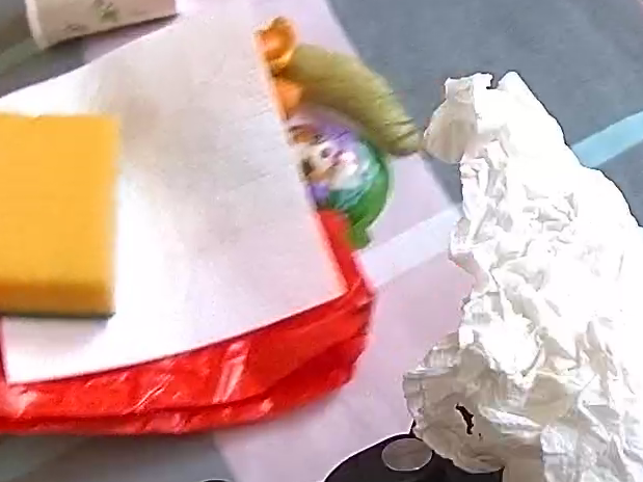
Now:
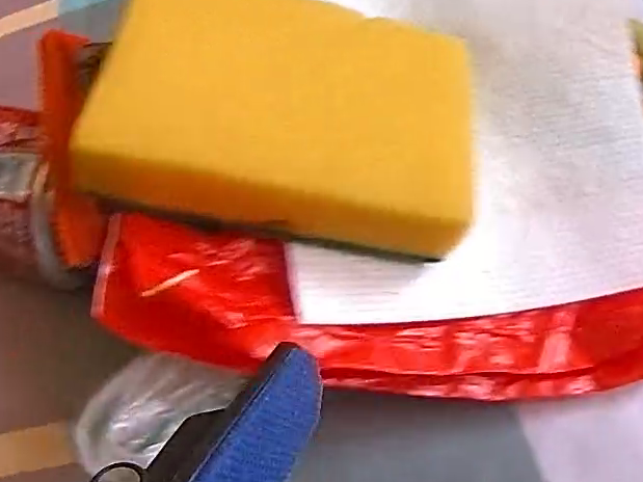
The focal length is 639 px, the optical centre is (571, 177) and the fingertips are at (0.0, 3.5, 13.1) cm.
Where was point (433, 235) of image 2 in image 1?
[88, 296]
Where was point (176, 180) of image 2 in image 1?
out of view
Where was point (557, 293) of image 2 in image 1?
[226, 327]
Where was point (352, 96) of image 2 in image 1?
[17, 187]
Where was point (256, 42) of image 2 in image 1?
out of view
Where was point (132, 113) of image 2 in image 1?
out of view
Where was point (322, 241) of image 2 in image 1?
[19, 313]
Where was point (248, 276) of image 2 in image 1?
out of view
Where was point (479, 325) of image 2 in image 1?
[161, 366]
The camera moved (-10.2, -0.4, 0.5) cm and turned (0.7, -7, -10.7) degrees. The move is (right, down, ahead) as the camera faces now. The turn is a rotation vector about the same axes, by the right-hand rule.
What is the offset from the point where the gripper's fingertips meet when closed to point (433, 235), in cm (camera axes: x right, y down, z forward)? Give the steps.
In image 1: (88, 296)
Lens distortion: too large to triangulate
Depth ≈ 17.3 cm
Right of the camera = (x - centre x) · depth / focal length = (433 - 571) · 17.3 / 639 = -3.7 cm
Down from the camera = (y - centre y) · depth / focal length = (235 - 177) · 17.3 / 639 = 1.6 cm
From the fingertips = (right, down, depth) - fingertips = (-3.7, 1.6, 17.3) - (0.0, 3.5, 13.1) = (-3.7, -1.9, 4.2) cm
Between the fingers? no
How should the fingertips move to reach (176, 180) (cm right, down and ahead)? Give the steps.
In image 1: out of view, so can't triangulate
Depth ≈ 13.4 cm
Right of the camera ≈ -9.6 cm
Down from the camera ≈ 0.1 cm
From the fingertips = (right, down, depth) - fingertips = (-9.6, 0.1, 13.4) - (0.0, 3.5, 13.1) = (-9.6, -3.4, 0.3) cm
Between the fingers? no
